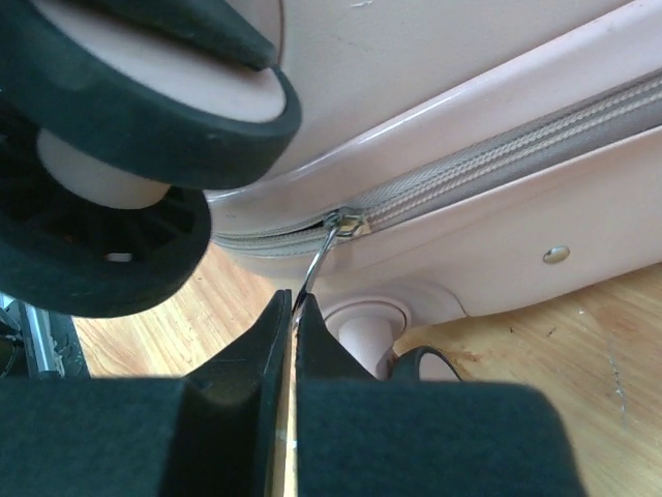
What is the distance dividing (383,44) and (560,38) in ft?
0.137

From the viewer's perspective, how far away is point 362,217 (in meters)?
0.135

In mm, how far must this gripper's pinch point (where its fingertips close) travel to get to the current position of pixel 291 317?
28

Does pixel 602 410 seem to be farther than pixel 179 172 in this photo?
Yes

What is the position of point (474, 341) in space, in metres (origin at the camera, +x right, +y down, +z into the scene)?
(0.075, 0.049, 0.238)

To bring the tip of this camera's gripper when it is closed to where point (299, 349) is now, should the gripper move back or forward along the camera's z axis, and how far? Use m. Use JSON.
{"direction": "back", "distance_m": 0.053}

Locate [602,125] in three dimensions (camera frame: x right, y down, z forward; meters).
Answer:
(0.072, -0.032, 0.119)

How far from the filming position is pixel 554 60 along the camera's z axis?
0.107 metres

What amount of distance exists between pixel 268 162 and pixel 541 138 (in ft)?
0.272

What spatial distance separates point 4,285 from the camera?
0.231ft

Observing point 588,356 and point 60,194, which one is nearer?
point 60,194

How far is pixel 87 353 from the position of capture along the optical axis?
0.391m

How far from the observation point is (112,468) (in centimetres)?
2.9

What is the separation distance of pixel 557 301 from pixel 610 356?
1.39 inches

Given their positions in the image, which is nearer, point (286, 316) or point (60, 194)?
point (60, 194)

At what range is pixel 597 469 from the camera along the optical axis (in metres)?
0.185

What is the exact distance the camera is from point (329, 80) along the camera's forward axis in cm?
10.8

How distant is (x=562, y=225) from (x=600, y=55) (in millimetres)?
63

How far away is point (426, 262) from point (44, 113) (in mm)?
134

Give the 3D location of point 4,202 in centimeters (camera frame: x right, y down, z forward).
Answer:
(-5.5, -0.8, 7.2)

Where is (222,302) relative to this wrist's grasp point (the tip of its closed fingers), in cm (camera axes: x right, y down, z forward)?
(-7.3, 2.4, 19.7)

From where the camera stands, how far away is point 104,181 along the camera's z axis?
7.5 centimetres

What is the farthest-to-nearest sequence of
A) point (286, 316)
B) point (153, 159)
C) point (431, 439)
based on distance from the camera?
point (286, 316)
point (153, 159)
point (431, 439)

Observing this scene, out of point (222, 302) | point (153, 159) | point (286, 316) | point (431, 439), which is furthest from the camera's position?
point (222, 302)

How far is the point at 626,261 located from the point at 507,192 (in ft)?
0.262

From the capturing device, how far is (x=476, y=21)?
0.336 ft

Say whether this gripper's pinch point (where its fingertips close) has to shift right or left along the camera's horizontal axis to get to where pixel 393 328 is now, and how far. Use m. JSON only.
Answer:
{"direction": "right", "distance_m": 0.040}
